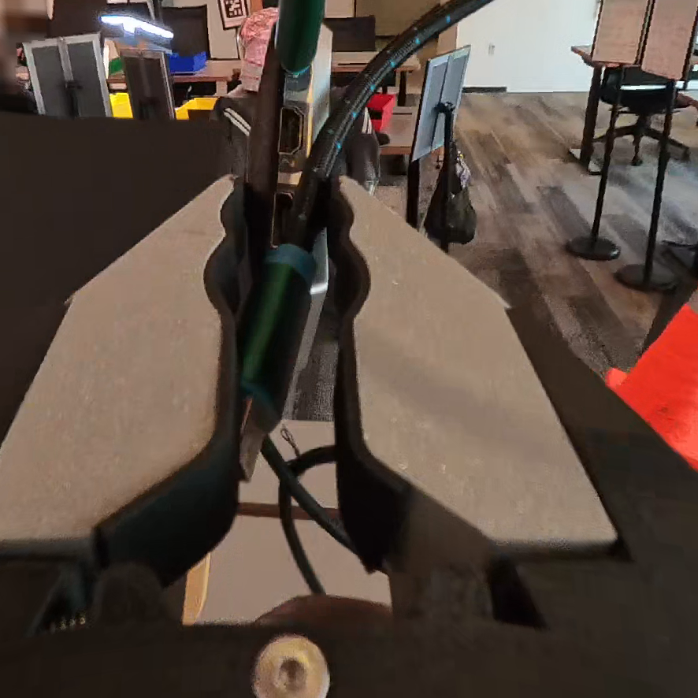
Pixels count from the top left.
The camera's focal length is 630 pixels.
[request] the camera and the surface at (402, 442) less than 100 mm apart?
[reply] yes
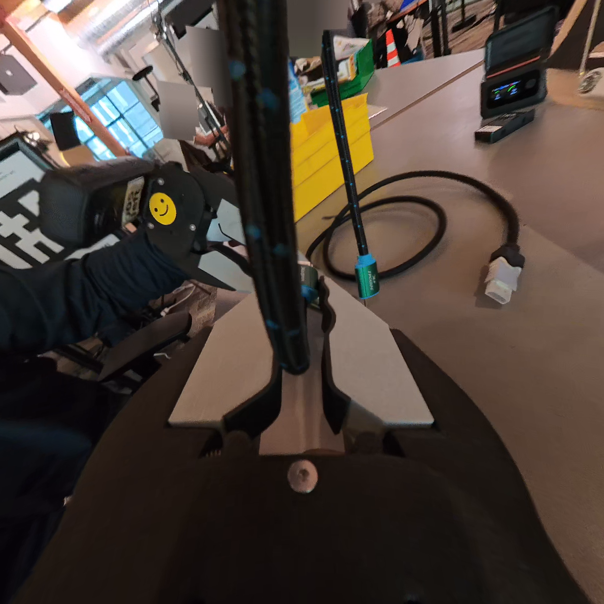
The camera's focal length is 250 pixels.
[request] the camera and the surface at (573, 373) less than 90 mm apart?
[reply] no
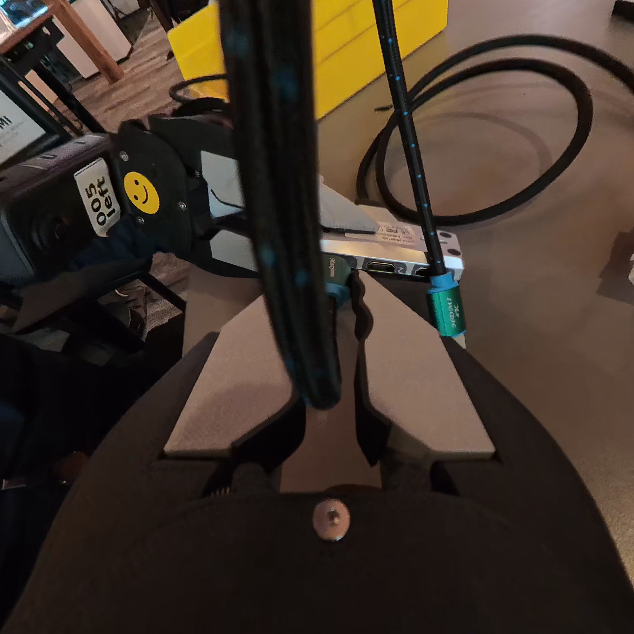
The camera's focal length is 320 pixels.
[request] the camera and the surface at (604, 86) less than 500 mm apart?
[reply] yes
